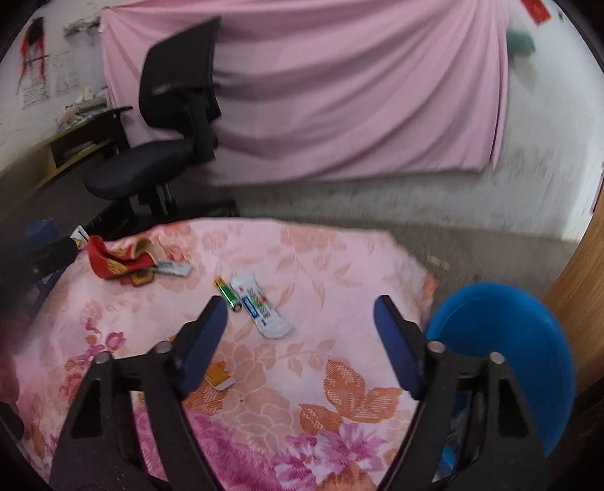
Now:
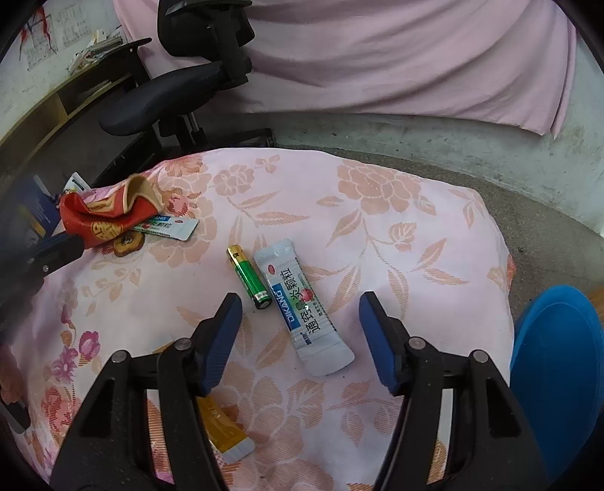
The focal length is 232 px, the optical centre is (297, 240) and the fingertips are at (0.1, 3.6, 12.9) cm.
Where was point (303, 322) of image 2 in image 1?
[261, 313]
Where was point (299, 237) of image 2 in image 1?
[257, 270]
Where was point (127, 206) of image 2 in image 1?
[134, 255]
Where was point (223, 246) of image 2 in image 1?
[211, 278]
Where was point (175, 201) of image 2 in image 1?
[174, 253]
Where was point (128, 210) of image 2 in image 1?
[135, 257]
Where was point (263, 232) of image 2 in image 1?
[235, 269]
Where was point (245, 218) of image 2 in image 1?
[223, 262]
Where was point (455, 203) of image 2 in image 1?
[361, 240]
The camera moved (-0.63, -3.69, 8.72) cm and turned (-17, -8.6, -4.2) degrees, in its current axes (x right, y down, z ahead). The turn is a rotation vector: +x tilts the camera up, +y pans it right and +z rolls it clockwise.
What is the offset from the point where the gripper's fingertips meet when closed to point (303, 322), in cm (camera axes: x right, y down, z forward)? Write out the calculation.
Match in image 1: (261, 313)
Lens distortion: small
Without the rotation = (261, 313) rotated by (17, 8.6, 4.2) degrees = (295, 240)
Disparity in y = 240 - 322 = -82 px
Pixels from centre = 240 - 240 = 0 px
Depth = (focal length * move down - pixels from centre * move ahead) / disparity = (232 * (-3.69) - 0 * 8.72) / (-82) = (-856.08 - 0) / (-82) = -856.08 / (-82) = 10.4 cm
Right of the camera = (x - centre x) * depth / focal length = (303 - 297) * 10.4 / 232 = 0.3 cm
Down from the camera = (y - centre y) * depth / focal length = (322 - 240) * 10.4 / 232 = 3.7 cm
Offset = (right, down, depth) - fingertips = (0.3, 3.7, 10.4) - (0.1, 3.6, 12.9) = (0.2, 0.1, -2.5) cm
If I closed now, would that point be between the fingertips? yes
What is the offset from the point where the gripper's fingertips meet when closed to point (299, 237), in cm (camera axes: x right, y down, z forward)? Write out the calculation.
Match in image 1: (257, 270)
Lens distortion: small
Without the rotation = (257, 270) rotated by (17, 8.6, 4.2) degrees = (293, 199)
Disparity in y = 199 - 237 = -38 px
Pixels from centre = 199 - 240 = -41 px
Depth = (focal length * move down - pixels from centre * move ahead) / disparity = (232 * (-3.69) - (-41) * 8.72) / (-38) = (-856.08 - (-357.52)) / (-38) = -498.56 / (-38) = 13.1 cm
Right of the camera = (x - centre x) * depth / focal length = (299 - 297) * 13.1 / 232 = 0.1 cm
Down from the camera = (y - centre y) * depth / focal length = (237 - 240) * 13.1 / 232 = -0.2 cm
Offset = (right, down, depth) - fingertips = (0.1, -0.2, 13.1) - (0.1, 3.6, 12.9) = (0.0, -3.8, 0.2) cm
If I closed now, would that point be between the fingertips? no
